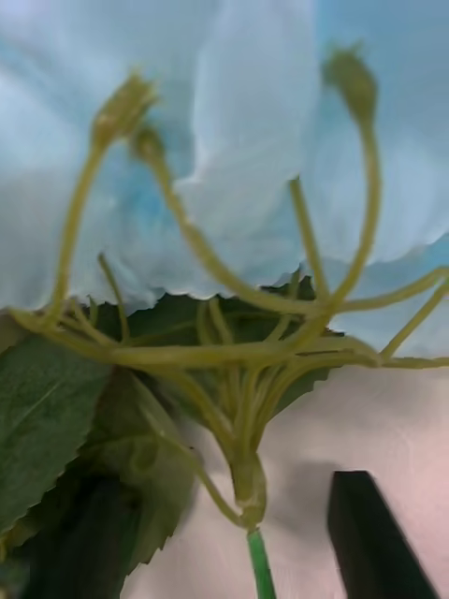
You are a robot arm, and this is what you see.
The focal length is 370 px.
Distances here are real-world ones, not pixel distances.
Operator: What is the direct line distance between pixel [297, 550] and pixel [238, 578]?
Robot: 2 cm
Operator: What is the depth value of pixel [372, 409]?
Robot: 10 cm
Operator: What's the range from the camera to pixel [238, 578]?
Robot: 11 cm
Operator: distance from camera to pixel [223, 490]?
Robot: 11 cm
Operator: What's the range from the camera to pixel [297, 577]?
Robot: 10 cm
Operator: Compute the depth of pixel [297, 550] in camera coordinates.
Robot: 11 cm
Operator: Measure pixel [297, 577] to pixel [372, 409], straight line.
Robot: 5 cm
